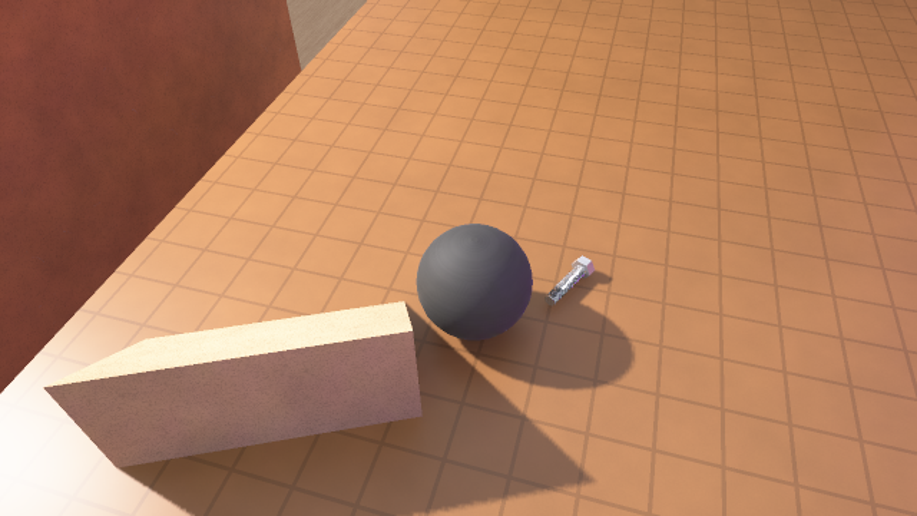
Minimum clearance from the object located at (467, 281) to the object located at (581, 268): 1.9 centimetres
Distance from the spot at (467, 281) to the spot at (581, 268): 10.3 centimetres
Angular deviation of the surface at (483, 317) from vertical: 11°
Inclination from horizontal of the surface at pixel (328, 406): 90°
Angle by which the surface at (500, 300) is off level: 64°
